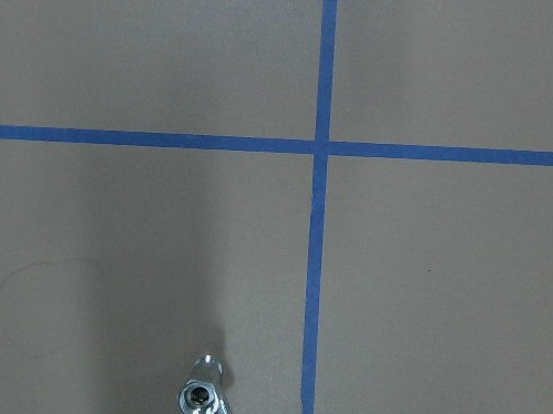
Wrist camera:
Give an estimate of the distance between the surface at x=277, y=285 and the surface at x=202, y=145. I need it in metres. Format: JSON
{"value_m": 0.11}
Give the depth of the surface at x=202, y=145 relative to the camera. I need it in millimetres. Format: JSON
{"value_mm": 363}
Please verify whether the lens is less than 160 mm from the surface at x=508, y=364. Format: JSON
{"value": false}
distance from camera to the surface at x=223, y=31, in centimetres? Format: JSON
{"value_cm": 36}
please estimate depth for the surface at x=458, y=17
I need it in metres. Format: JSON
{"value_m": 0.36}
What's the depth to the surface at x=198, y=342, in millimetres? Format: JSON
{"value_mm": 370}
